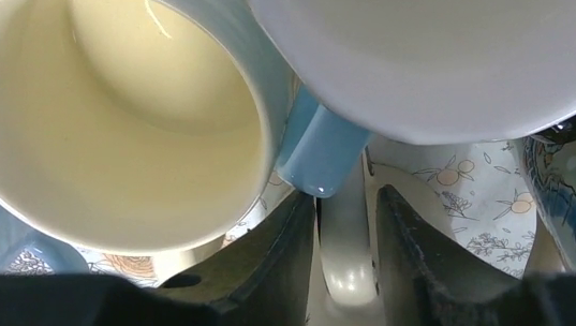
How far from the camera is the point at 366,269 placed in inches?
5.77

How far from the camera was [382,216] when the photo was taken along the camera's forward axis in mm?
125

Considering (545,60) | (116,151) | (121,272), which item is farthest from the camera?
(121,272)

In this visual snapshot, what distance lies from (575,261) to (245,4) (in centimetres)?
13.0

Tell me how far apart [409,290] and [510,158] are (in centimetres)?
18.0

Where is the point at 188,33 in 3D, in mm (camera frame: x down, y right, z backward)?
(-56, -42, -203)

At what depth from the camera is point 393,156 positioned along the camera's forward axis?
9.04 inches

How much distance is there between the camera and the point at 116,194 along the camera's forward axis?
0.172 m

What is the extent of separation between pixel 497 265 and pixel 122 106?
222 mm

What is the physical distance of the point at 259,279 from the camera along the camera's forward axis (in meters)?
0.076

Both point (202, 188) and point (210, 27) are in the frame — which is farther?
point (202, 188)

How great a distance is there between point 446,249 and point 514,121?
0.099 feet

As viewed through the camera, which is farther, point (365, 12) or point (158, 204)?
point (158, 204)

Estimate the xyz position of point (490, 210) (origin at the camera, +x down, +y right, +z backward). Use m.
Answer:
(0.027, 0.112, -0.245)

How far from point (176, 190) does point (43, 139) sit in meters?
0.046

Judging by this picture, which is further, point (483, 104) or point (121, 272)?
point (121, 272)

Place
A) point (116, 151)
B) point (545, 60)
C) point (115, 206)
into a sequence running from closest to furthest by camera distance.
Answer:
point (545, 60)
point (115, 206)
point (116, 151)

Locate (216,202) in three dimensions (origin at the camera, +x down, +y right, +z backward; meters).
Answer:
(0.013, -0.023, -0.159)

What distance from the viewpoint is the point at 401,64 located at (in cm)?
9.5

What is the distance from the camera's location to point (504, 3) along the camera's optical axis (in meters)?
0.093

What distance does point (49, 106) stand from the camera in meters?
0.174

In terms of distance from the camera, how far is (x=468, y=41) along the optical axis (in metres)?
0.094

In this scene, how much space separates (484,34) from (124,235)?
0.127 metres
